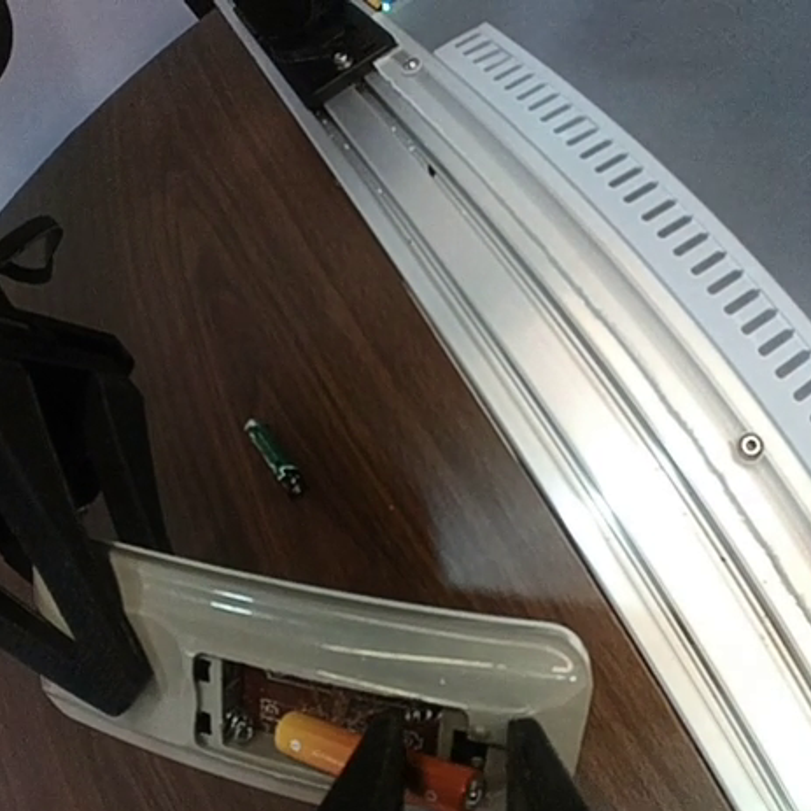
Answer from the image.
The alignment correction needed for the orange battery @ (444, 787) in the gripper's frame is 0.2 centimeters to the left and 0.8 centimeters down.
